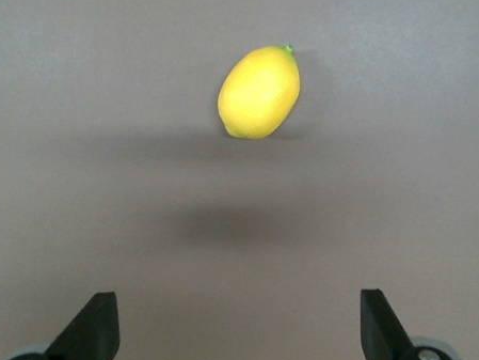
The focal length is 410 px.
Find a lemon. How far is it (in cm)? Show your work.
Pixel: (260, 89)
Edges: (258, 49), (258, 138)
Span in pixels = 138 − 49 = 89 px
True span ≈ 7.6 cm
Distance from the camera = focal length × true span ÷ span in pixels = 410 × 7.6 ÷ 89 = 35.0 cm
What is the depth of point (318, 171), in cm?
39.7
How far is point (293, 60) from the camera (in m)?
0.356
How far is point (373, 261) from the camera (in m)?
0.403
